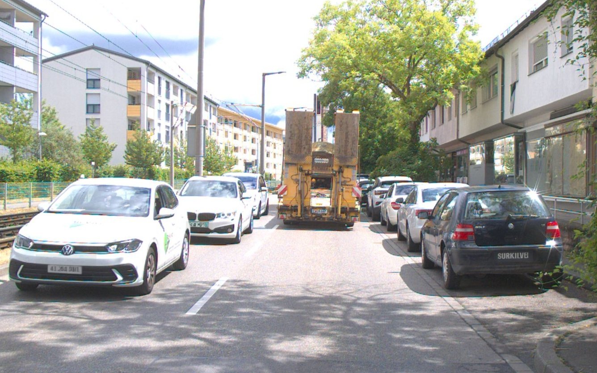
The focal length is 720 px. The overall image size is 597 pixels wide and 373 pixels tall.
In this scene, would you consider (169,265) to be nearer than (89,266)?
No

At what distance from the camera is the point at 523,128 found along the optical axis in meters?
29.6

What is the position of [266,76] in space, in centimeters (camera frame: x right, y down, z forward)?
(-269, -871, 6012)

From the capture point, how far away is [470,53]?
1169 inches

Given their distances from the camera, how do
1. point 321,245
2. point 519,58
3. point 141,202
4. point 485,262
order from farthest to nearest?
point 519,58 → point 321,245 → point 141,202 → point 485,262

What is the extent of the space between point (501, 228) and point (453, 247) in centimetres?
73

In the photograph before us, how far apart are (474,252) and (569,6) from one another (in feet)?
16.0

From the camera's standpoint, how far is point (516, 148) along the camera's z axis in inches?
1191

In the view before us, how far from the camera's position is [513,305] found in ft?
29.7

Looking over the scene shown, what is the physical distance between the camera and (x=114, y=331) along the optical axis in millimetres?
7344

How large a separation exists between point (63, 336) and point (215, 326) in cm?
151

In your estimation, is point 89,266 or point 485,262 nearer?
point 89,266

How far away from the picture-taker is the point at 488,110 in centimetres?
3275

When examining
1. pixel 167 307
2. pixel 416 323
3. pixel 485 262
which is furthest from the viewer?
pixel 485 262

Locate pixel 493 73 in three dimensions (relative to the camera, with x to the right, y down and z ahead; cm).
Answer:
(898, -495, 3276)

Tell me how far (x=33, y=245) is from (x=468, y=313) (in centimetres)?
542

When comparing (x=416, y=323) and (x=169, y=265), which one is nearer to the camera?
(x=416, y=323)

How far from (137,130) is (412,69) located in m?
48.7

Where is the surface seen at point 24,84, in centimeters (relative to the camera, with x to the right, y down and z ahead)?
(-2043, -727, 5472)

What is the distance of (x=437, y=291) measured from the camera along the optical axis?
1034 cm

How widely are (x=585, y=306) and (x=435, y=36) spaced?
2083 centimetres

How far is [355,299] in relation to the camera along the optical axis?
31.3 feet

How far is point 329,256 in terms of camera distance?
14.8 metres
